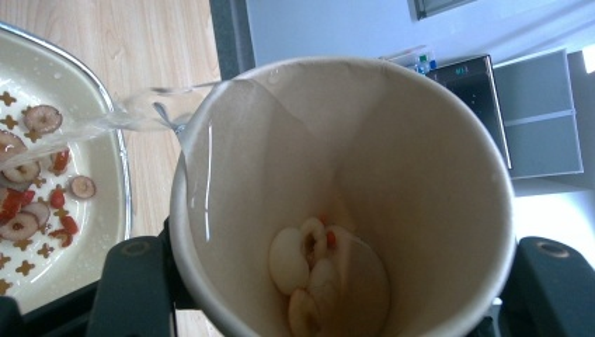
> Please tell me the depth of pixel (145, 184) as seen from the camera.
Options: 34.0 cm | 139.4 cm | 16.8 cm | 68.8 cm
34.0 cm
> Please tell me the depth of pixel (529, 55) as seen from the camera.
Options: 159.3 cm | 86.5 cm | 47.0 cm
159.3 cm
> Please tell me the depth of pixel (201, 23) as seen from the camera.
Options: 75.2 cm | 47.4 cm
47.4 cm
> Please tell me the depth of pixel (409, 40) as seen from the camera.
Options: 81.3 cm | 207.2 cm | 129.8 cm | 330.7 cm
129.8 cm
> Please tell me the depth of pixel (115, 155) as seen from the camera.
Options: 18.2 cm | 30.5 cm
18.2 cm
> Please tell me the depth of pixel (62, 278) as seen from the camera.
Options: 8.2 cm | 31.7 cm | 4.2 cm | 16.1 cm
16.1 cm
